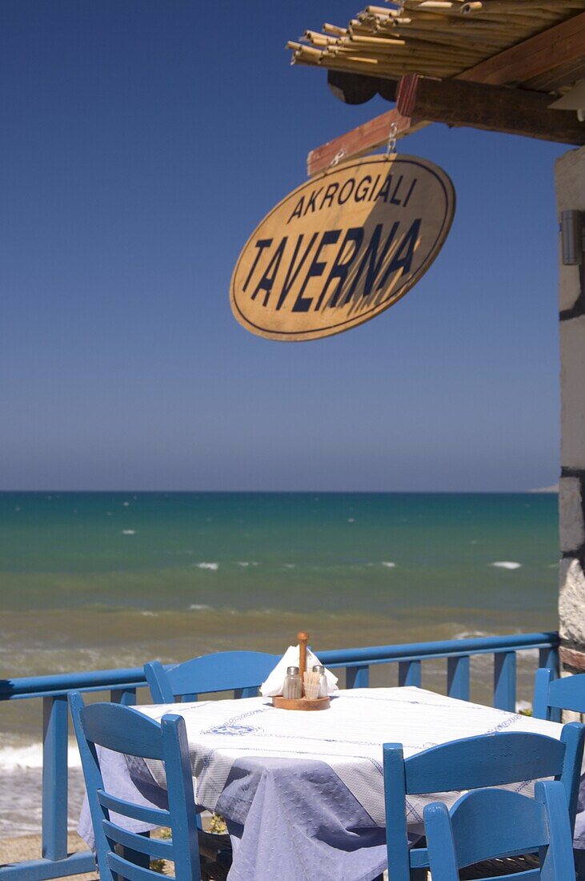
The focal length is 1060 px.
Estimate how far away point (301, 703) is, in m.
2.783
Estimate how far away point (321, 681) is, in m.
2.828
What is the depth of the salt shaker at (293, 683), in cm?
280.9
